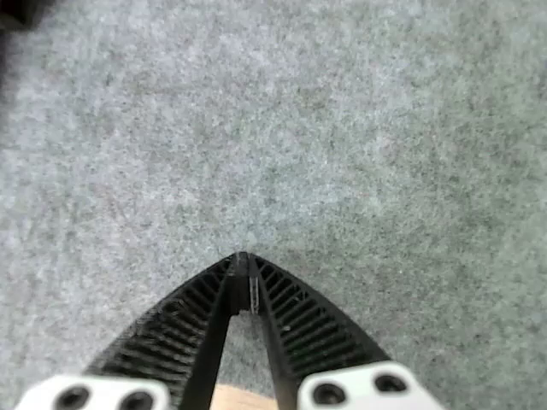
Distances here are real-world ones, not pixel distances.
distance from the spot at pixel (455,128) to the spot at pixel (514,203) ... 1.6 cm.
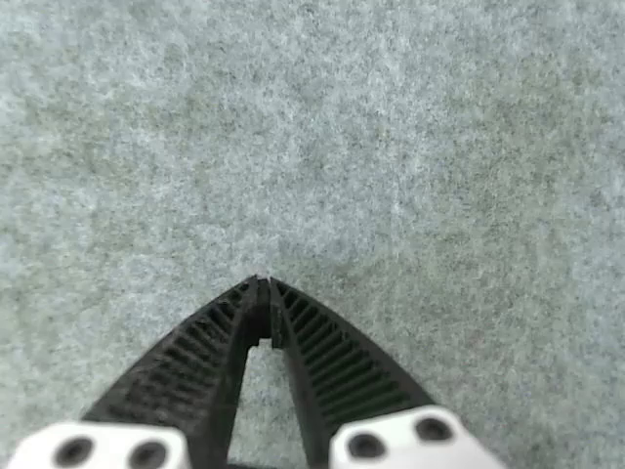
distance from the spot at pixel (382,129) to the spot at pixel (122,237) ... 10.7 cm.
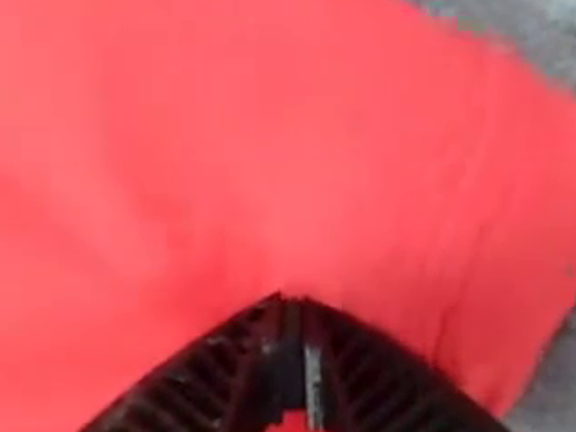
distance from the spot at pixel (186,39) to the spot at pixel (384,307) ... 4.7 cm.
